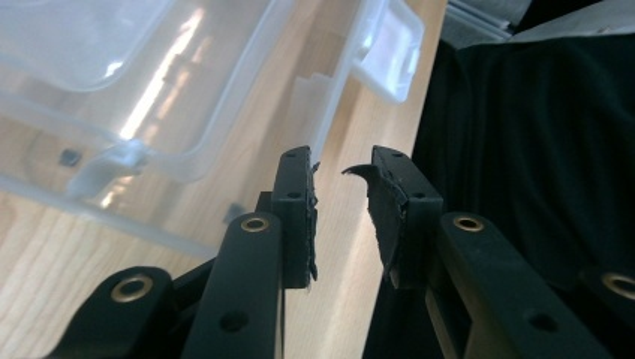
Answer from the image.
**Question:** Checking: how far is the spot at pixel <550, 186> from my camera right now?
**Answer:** 0.229 meters

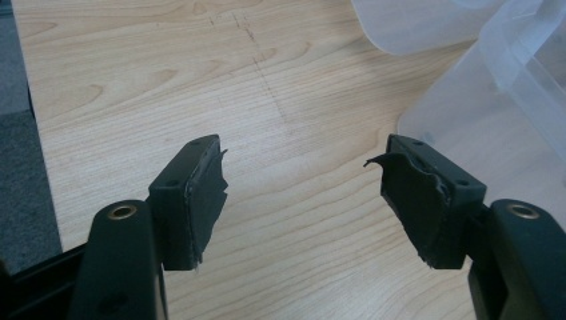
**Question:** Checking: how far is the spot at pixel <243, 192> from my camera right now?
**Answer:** 0.190 meters

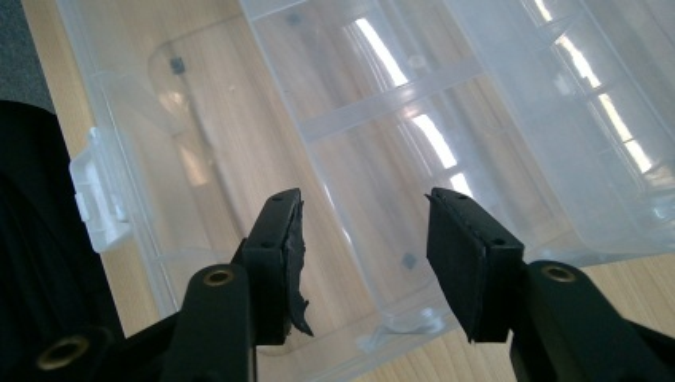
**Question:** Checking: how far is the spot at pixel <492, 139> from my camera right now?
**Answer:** 0.314 meters

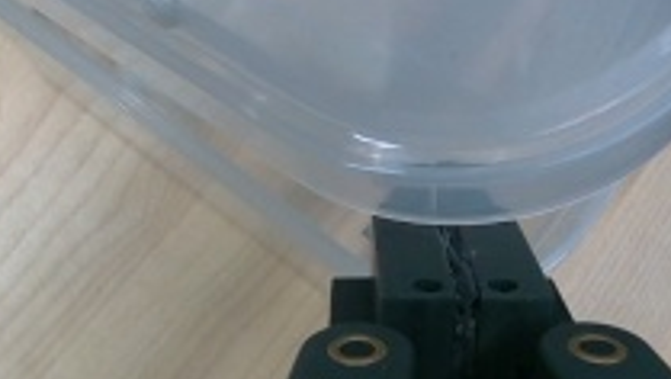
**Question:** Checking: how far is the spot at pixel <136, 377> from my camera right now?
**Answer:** 0.221 meters

